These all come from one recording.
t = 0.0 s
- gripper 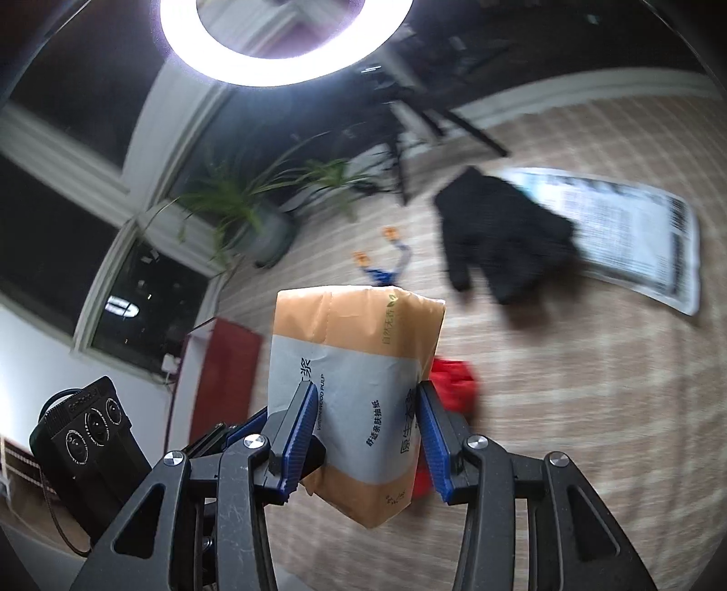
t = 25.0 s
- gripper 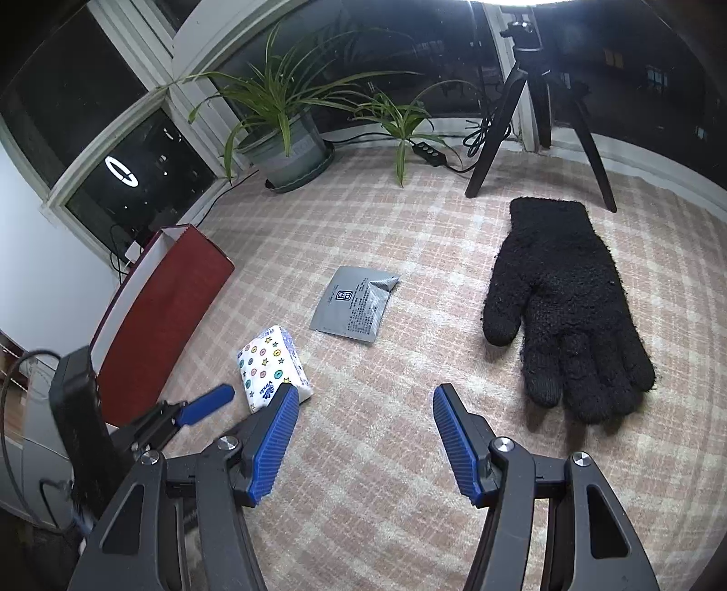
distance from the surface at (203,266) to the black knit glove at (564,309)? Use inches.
16.2 inches

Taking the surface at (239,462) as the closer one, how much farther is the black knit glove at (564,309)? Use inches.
3.6 inches

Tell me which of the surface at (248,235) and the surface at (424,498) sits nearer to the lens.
the surface at (424,498)

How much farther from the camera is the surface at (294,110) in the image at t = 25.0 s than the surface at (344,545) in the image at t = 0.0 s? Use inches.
4.4 inches

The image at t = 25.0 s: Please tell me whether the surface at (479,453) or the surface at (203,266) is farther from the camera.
the surface at (203,266)

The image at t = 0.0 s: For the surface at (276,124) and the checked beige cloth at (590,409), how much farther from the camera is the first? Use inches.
10.8 inches

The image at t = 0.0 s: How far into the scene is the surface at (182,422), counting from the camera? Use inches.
18.8 inches

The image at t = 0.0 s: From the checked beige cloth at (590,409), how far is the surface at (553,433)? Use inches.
1.4 inches

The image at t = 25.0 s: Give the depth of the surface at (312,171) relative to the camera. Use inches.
16.8 inches

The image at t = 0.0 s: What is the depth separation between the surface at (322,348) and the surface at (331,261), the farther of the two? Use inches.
12.8 inches

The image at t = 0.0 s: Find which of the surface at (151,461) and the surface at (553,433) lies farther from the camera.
the surface at (151,461)

